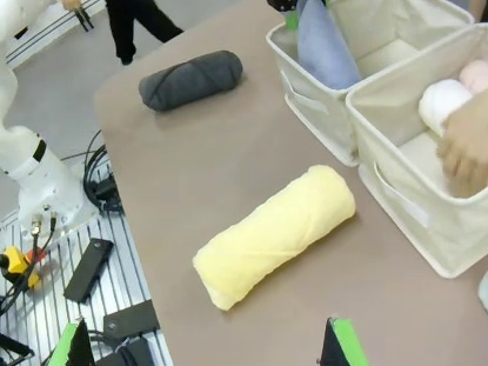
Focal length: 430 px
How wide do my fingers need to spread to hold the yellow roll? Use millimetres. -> 76
